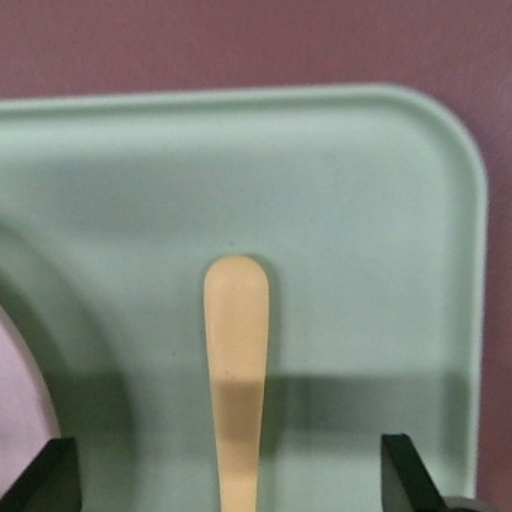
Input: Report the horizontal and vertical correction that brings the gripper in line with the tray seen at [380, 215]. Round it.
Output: 5 cm right; 7 cm up
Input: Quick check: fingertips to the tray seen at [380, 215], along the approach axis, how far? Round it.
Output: about 3 cm
